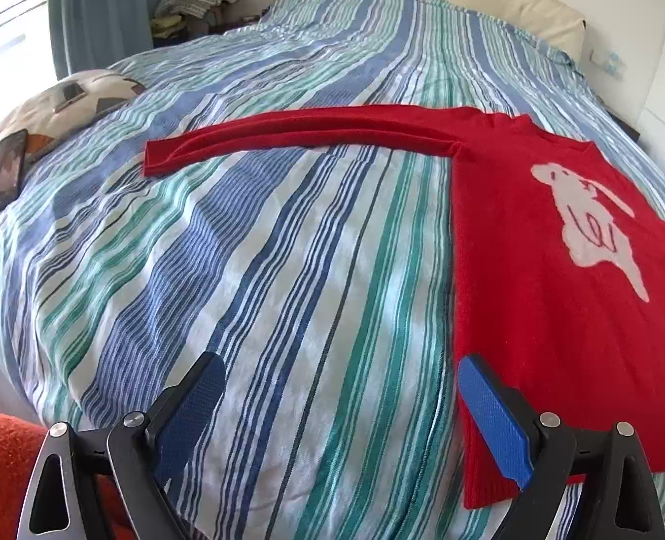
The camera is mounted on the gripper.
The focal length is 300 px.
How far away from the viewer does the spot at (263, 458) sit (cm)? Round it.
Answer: 12 centimeters
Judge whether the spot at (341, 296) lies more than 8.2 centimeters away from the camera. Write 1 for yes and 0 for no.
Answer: 1
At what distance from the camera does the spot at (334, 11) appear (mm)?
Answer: 1014 millimeters
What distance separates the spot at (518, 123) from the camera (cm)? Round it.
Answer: 35 centimeters
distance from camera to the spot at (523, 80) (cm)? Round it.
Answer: 70 centimeters
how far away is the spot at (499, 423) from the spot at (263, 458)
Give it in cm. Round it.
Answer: 10 centimeters
